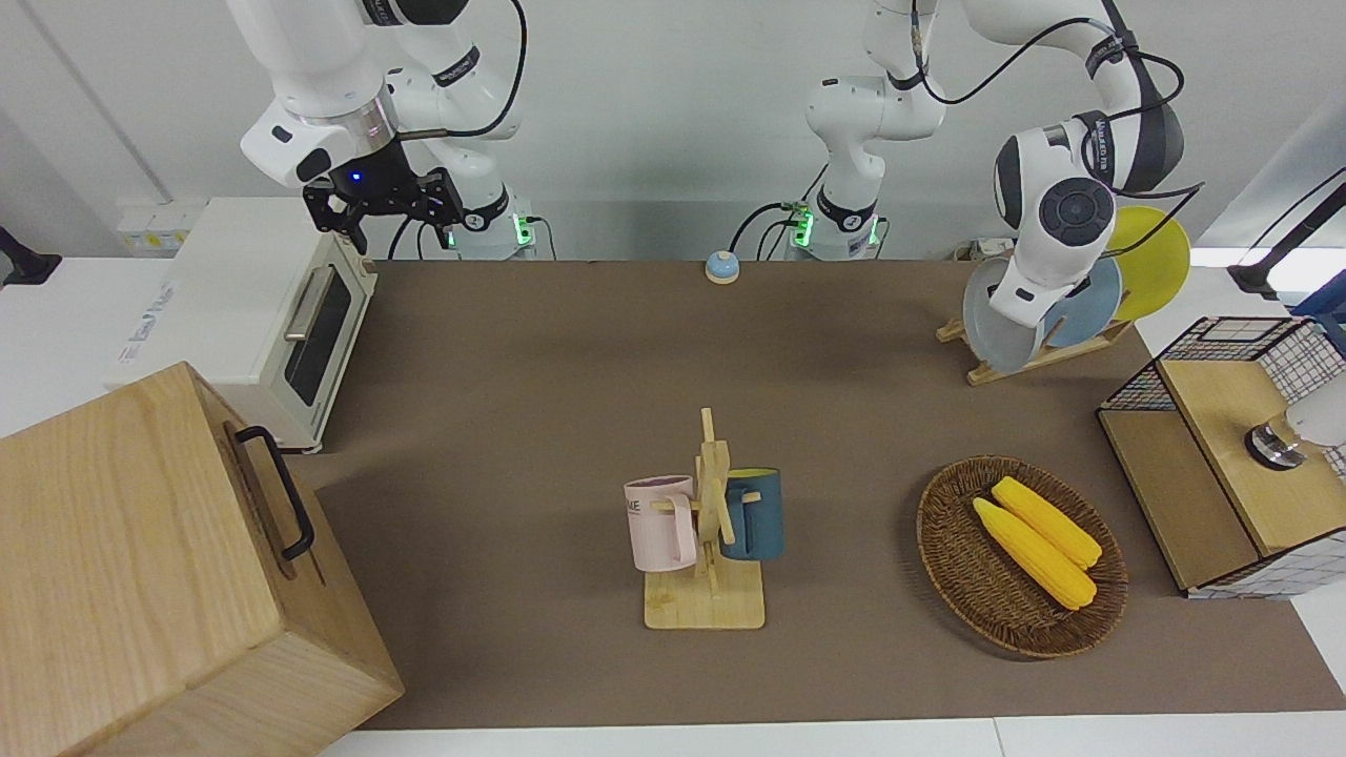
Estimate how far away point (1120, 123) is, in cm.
70.4
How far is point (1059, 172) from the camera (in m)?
0.699
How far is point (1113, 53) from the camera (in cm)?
72.7
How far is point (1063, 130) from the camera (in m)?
0.727
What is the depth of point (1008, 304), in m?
0.827
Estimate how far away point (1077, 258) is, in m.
0.705
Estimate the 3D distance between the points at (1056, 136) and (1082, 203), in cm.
10.4
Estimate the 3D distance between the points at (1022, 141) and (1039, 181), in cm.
6.6
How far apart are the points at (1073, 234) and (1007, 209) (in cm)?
9.5
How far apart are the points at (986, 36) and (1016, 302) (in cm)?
33.8
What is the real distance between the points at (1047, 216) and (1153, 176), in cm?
13.7
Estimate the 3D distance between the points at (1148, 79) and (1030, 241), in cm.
21.5
